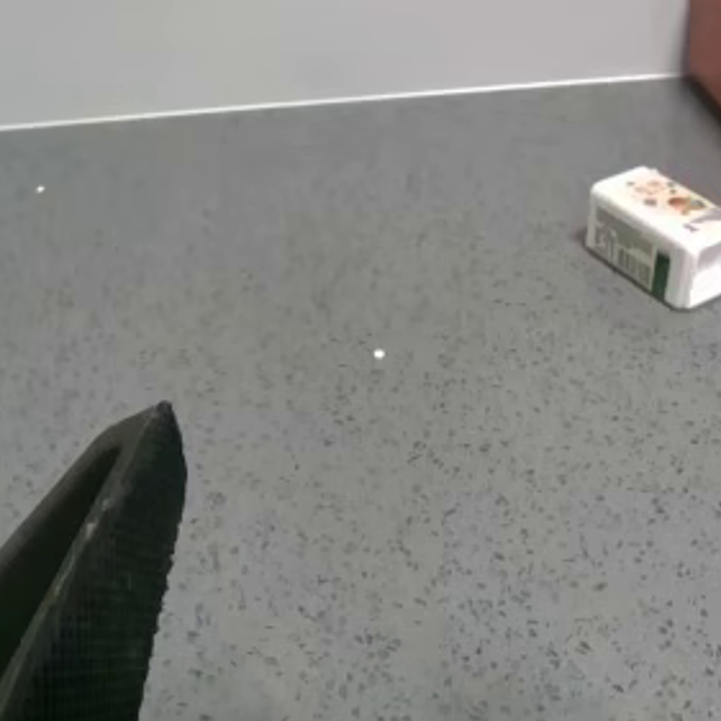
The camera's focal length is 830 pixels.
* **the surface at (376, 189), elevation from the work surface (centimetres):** 0.0
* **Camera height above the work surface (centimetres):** 25.9
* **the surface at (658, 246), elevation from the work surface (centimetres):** 3.0
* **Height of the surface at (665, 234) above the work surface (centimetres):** 3.8
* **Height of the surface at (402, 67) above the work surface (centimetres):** 2.2
